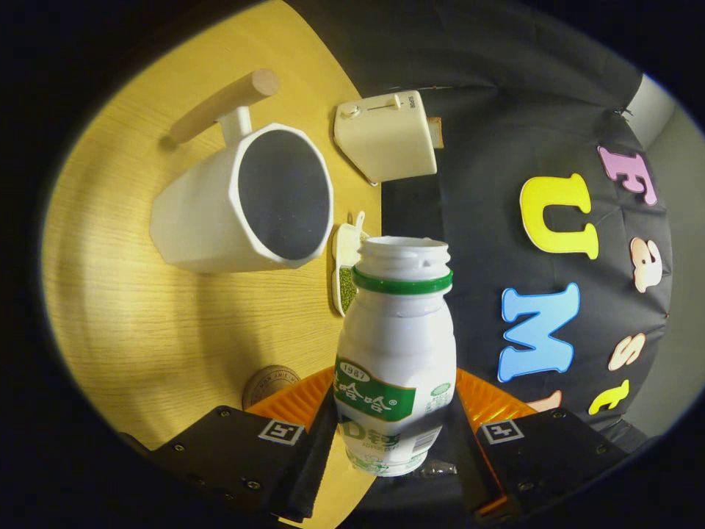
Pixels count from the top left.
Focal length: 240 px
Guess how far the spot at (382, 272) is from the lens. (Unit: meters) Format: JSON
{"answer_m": 0.084}

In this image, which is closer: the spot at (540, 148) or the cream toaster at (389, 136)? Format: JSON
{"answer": "cream toaster at (389, 136)"}

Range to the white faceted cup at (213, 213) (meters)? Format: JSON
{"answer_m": 0.088}

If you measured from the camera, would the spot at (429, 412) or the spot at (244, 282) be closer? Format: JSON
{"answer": "spot at (429, 412)"}

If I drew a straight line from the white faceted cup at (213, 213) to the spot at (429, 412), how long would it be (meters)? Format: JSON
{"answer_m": 0.139}

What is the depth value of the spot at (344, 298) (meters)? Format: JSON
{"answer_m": 0.371}

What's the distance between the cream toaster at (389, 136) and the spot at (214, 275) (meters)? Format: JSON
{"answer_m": 0.361}

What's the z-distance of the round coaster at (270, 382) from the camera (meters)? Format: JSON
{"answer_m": 0.201}

